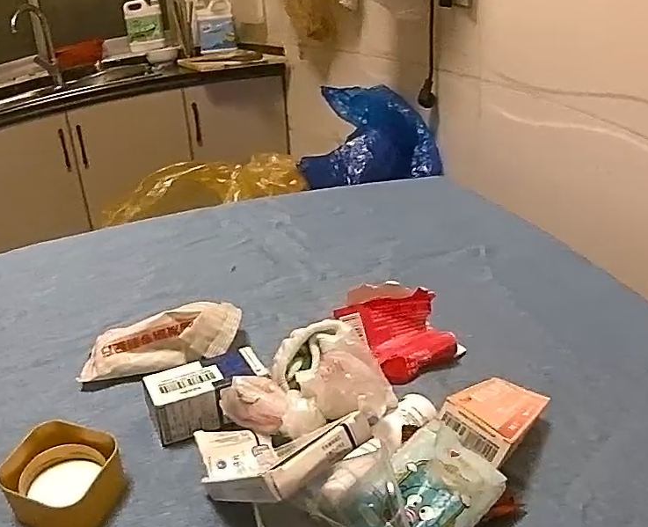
Please tell me the depth of the point at [204, 18] as seen from the camera. In centimeters, please. -> 194.4 centimeters
What depth would a depth sensor at the camera report for the point at [168, 137] (centimeters)? -> 168.0 centimeters
Camera distance of the point at [339, 526] (centimeters)? -> 22.6 centimeters
When you look at this picture and think about how far things are from the camera, which would you say is nearer, the point at [587, 203] or the point at [436, 346]? -> the point at [436, 346]
The point at [138, 90] is it farther from camera than the point at [573, 215]? Answer yes or no. -> yes
Can you measure the point at [138, 90] to the point at [204, 18] (centimeters)? -> 56.8 centimeters
